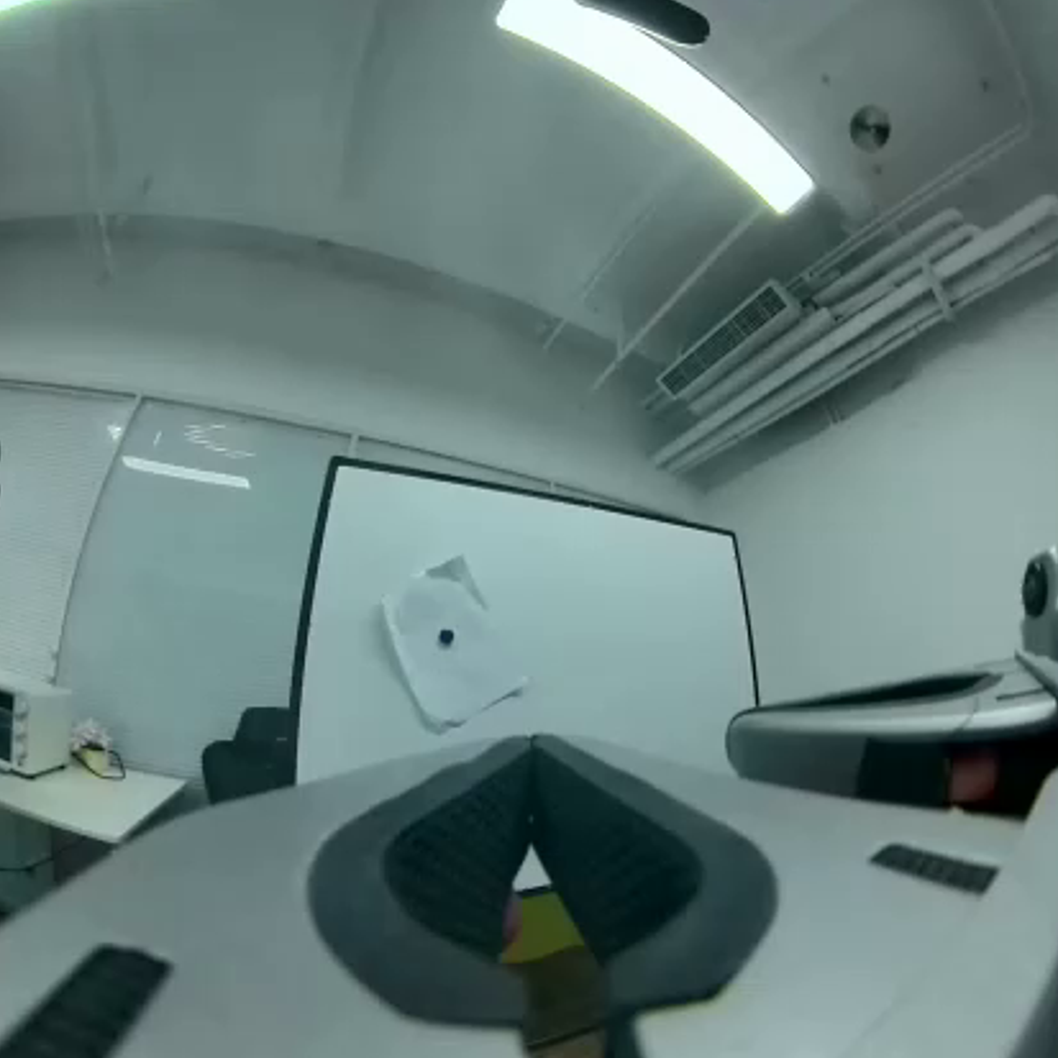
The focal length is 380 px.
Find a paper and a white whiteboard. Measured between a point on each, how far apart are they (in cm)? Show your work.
Paper: at (457, 664), depth ≈ 73.2 cm
White whiteboard: at (621, 618), depth ≈ 91.6 cm
Offset in the image plane ≈ 37.1 cm
Depth offset = 91.6 − 73.2 = 18.4 cm
Distance = √(offset in the image plane² + depth offset²) = √(37.1² + 18.4²) = 41.4 cm
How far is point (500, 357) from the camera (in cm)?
237.1
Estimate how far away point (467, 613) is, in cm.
77.5
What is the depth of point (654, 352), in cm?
245.2
